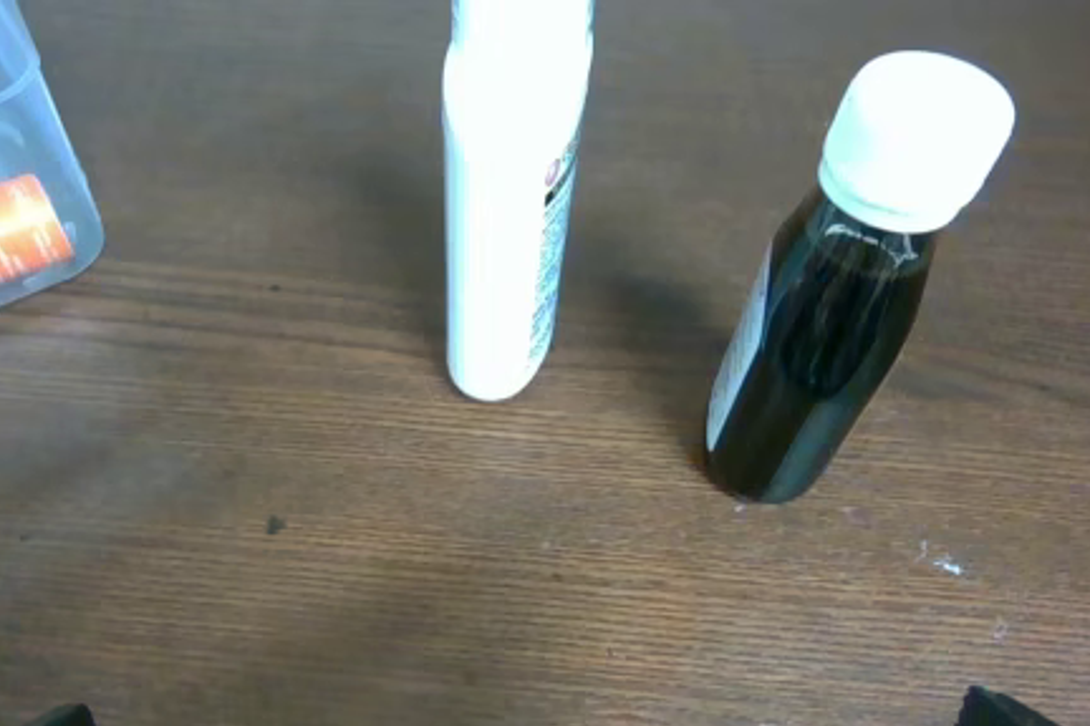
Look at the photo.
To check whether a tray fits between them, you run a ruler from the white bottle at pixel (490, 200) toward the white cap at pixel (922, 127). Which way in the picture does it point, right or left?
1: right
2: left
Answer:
1
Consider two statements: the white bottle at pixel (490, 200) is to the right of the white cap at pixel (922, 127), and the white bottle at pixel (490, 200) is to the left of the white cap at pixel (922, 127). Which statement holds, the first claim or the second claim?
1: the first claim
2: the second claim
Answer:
2
